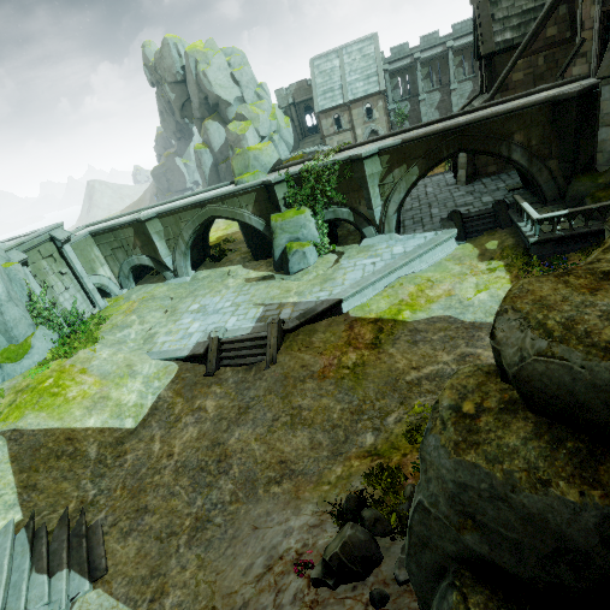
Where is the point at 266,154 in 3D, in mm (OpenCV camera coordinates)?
(-2577, -9821, 25624)

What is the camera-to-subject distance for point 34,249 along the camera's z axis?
2250 cm

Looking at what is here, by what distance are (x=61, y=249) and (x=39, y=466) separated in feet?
51.0

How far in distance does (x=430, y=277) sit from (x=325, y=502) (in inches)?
499

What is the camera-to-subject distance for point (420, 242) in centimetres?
2099

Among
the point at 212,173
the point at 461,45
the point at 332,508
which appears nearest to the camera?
the point at 332,508

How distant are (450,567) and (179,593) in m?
8.13

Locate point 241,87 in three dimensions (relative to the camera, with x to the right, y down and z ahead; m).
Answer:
(-8.50, -28.56, 51.66)

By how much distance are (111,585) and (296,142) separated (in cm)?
5338

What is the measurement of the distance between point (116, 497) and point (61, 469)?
8.69ft

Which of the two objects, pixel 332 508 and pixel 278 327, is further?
pixel 278 327

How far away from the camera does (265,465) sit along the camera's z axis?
1214cm

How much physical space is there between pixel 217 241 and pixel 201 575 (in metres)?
28.0

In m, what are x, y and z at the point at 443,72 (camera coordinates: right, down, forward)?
(16.88, -28.45, 49.56)

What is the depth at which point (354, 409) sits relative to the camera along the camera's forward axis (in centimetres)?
1342

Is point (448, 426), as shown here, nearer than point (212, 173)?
Yes

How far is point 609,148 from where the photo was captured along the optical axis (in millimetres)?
18367

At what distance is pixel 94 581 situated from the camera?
9.67 meters

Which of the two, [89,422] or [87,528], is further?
[89,422]

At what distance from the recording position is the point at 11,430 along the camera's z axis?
46.7 ft

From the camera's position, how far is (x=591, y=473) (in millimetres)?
2887

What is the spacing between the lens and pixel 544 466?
9.95 ft

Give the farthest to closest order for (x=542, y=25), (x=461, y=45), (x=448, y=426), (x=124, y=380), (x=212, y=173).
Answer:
1. (x=212, y=173)
2. (x=461, y=45)
3. (x=542, y=25)
4. (x=124, y=380)
5. (x=448, y=426)
